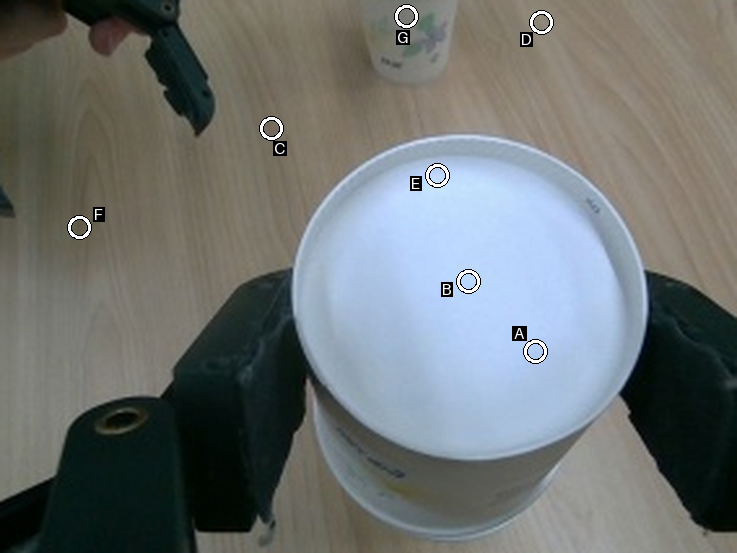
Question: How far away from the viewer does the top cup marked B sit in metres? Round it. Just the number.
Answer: 0.09

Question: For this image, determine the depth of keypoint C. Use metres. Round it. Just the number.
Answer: 0.38

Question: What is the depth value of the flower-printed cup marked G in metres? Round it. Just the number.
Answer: 0.32

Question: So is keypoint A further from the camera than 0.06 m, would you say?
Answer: Yes

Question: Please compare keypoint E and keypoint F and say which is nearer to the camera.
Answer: keypoint E

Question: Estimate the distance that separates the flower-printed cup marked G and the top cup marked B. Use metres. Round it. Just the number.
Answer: 0.28

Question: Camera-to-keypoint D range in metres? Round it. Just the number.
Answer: 0.40

